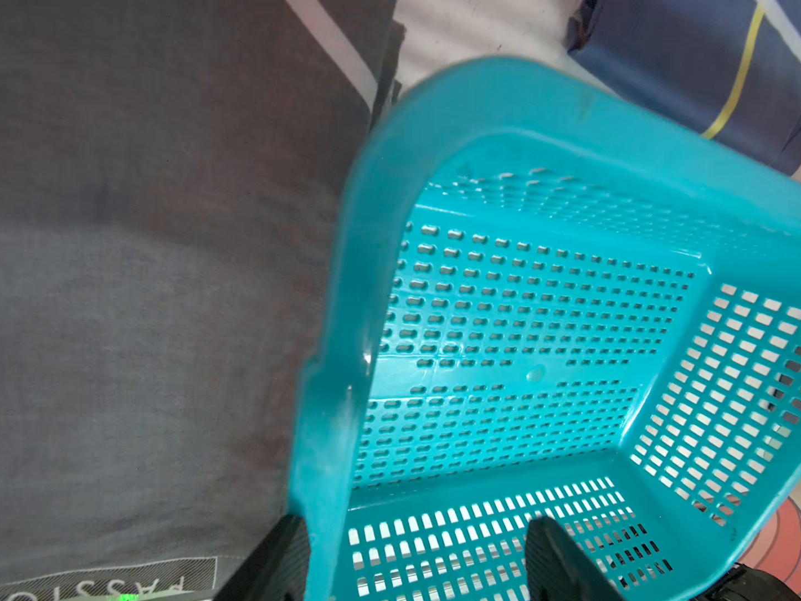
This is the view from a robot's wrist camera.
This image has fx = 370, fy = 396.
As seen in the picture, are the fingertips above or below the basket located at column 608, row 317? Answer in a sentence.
In the picture, the fingertips are below the basket located at column 608, row 317.
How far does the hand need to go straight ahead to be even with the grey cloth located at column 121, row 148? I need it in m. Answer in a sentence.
The along-axis distance from the fingertips to the grey cloth located at column 121, row 148 works out to 0.059 m.
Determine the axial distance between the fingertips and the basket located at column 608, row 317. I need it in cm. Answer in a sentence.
In the pointing direction, the distance still to close between the jaws and the basket located at column 608, row 317 is 17.7 cm.
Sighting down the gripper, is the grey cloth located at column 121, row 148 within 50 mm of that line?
no
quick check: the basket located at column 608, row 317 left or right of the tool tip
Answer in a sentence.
From the hand's current position, the basket located at column 608, row 317 is to the right.
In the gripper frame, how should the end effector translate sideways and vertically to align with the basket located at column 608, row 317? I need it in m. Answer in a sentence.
The alignment correction needed for the basket located at column 608, row 317 in the gripper's frame is 0.138 m right and 0.026 m down.
